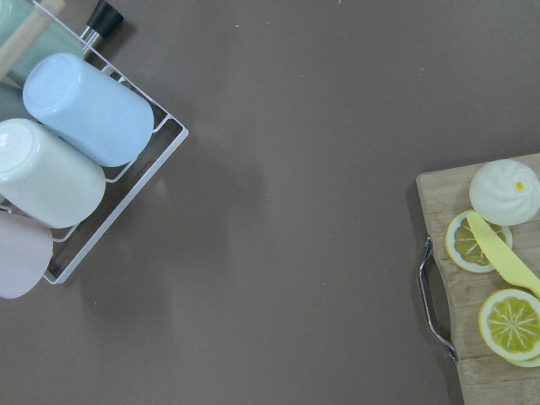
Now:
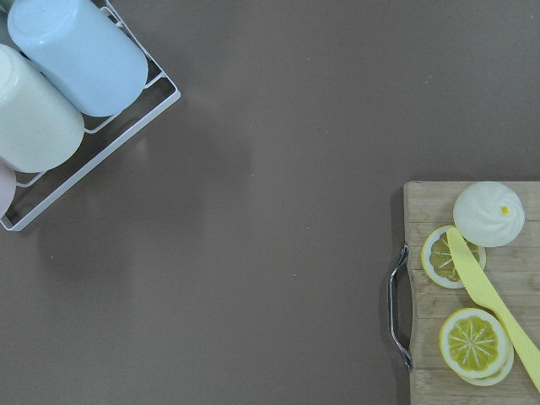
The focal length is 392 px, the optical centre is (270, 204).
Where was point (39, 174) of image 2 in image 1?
[72, 227]
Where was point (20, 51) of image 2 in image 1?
[37, 121]
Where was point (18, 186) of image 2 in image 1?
[54, 241]
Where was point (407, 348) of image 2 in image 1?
[448, 340]
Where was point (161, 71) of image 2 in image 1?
[167, 113]
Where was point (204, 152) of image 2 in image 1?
[219, 181]
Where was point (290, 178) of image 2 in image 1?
[304, 191]
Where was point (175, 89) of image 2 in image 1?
[183, 128]
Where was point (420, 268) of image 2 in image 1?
[447, 258]
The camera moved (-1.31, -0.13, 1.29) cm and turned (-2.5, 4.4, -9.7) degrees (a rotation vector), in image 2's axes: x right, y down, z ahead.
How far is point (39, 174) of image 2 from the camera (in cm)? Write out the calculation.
In image 1: (72, 227)
Lens distortion: small
Without the rotation = (72, 227) rotated by (2.5, -4.4, 9.7) degrees = (33, 173)
Disparity in x = 33 - 39 = -6 px, too small to triangulate
Depth: about 40.8 cm
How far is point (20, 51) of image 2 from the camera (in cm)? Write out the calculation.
In image 1: (37, 121)
Lens distortion: small
Without the rotation = (37, 121) rotated by (2.5, -4.4, 9.7) degrees = (11, 55)
Disparity in x = 11 - 20 = -9 px, too small to triangulate
Depth: about 28.0 cm
